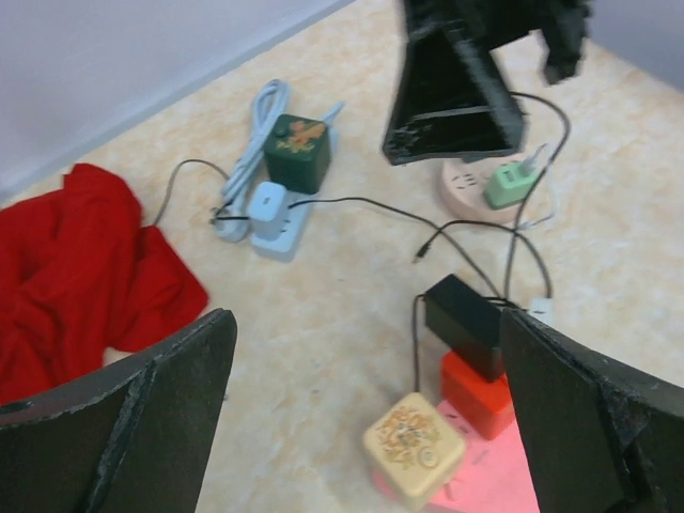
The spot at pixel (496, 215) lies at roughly 491 millimeters from the camera.
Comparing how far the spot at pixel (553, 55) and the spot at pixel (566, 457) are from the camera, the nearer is the spot at pixel (566, 457).
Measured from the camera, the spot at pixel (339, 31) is 677 millimeters away.
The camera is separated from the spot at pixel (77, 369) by 411 millimeters.
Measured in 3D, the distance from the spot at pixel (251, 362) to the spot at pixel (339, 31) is 497 millimeters.
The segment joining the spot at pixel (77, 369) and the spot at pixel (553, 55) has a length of 430 millimeters.
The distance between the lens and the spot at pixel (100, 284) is 439 millimeters.
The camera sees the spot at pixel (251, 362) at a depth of 445 millimeters.
